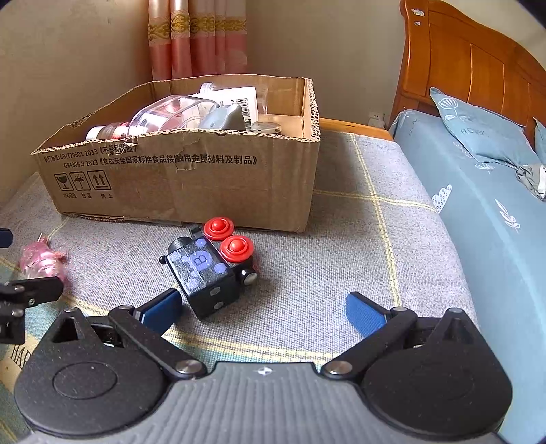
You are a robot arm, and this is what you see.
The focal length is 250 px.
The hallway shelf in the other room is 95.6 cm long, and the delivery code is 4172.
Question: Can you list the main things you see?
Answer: Box of items, black-and-red object, cloth-covered table, bed, pillows, curtain, gripper fingers.

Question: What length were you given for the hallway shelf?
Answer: The hallway shelf is 95.6 cm long.

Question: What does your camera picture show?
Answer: Your black gripper with pale blue pads is over a table covered in a grey striped cloth, with a small black-and-red object in front of an open brown box and a bed with blue bedding to the right.

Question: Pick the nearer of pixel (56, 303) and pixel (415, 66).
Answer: pixel (56, 303)

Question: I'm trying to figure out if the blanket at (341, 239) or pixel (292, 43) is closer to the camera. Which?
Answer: the blanket at (341, 239)

